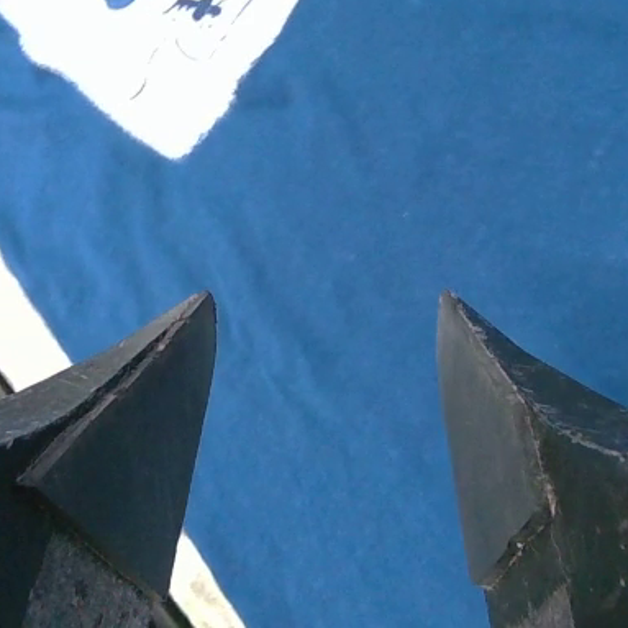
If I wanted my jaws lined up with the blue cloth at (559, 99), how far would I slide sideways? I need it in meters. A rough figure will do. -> right 0.08 meters
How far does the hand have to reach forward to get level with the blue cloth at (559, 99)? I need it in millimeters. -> 91 millimeters
